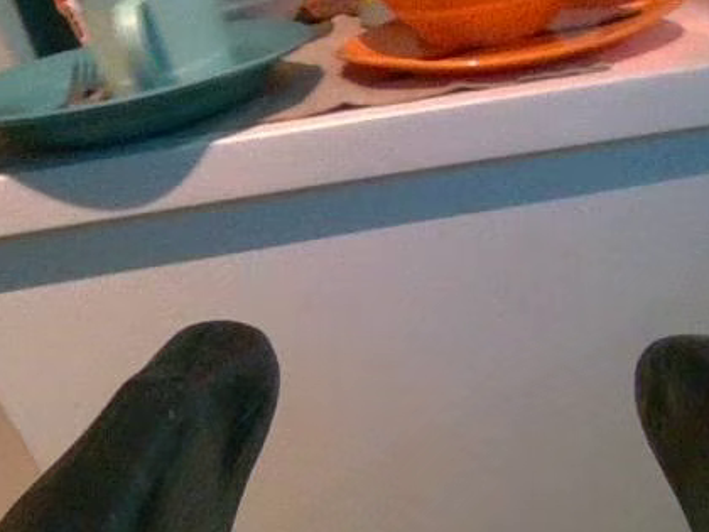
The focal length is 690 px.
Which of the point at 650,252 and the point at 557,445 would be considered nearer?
the point at 650,252

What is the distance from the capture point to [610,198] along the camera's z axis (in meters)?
0.40

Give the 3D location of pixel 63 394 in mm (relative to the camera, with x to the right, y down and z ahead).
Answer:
(-198, 88, 481)

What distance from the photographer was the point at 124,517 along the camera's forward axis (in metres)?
0.06

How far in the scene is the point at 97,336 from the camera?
455 mm

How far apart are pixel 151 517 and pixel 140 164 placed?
0.34 meters

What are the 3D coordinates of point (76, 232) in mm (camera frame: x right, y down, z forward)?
(-161, -19, 413)

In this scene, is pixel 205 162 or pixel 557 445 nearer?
pixel 205 162

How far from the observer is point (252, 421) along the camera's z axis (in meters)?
0.09

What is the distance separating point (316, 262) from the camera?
0.43m

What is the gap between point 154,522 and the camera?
6.6 centimetres

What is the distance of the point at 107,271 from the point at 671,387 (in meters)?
0.39

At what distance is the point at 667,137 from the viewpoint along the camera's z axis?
1.257ft

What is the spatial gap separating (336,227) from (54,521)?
35.6 cm

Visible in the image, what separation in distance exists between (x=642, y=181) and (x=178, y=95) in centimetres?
26.4

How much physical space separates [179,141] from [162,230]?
0.193 feet

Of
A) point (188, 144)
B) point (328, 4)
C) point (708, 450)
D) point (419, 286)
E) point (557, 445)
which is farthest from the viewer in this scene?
point (328, 4)

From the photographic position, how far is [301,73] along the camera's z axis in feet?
1.57

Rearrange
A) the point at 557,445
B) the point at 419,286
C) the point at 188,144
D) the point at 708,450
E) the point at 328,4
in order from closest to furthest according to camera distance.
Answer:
1. the point at 708,450
2. the point at 188,144
3. the point at 419,286
4. the point at 557,445
5. the point at 328,4

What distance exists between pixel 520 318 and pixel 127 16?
11.41 inches

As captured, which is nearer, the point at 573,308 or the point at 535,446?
the point at 573,308

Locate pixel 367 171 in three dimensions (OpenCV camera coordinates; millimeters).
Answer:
(7, -51, 380)

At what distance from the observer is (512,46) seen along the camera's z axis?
43.6 centimetres
